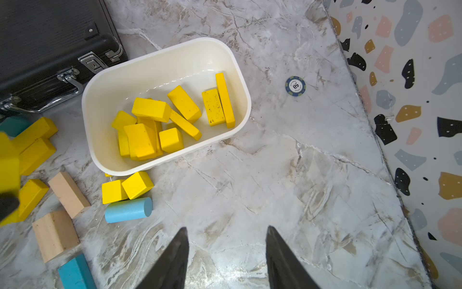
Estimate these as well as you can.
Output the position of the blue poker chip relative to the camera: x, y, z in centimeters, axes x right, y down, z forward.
[13.5, -10.5, 31.9]
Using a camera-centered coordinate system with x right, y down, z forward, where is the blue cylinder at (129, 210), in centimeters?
[-15.2, 9.6, 25.0]
